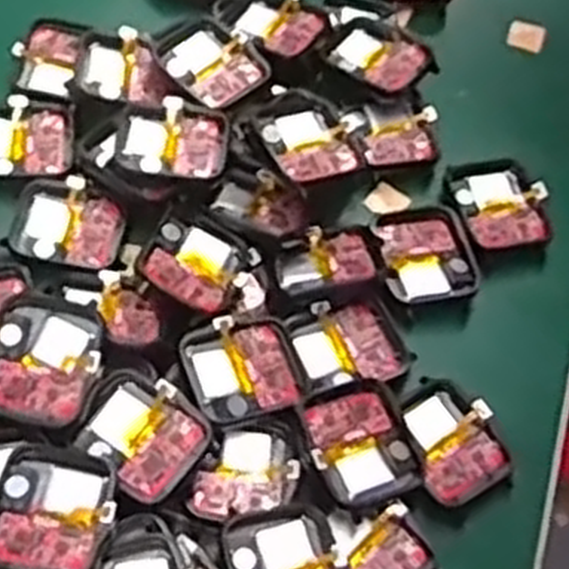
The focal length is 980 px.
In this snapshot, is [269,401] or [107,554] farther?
[269,401]

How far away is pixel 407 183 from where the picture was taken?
42.0 centimetres

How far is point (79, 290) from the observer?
348 millimetres

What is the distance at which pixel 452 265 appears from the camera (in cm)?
39.2

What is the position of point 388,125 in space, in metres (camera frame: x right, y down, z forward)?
(0.043, -0.067, 0.426)

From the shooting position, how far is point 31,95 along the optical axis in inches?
15.75

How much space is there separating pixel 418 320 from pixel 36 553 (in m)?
0.171

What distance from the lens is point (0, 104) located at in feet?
1.291

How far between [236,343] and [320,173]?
77 mm

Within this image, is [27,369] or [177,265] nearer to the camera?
[27,369]

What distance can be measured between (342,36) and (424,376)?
159mm

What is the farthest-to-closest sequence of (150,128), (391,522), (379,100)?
(379,100)
(150,128)
(391,522)

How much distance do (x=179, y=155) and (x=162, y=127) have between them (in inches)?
0.56

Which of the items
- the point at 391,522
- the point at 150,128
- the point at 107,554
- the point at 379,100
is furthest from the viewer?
the point at 379,100

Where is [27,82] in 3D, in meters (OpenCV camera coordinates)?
(-0.108, -0.085, 0.406)

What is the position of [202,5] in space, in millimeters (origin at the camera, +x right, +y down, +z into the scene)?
(-37, -125, 445)

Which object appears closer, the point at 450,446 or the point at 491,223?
the point at 450,446

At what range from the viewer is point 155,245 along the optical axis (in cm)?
35.6

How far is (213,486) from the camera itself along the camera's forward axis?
328 millimetres

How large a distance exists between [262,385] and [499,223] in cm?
12.7

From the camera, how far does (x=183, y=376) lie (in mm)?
336

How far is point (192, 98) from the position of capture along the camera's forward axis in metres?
0.390

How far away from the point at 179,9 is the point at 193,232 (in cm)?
12.7
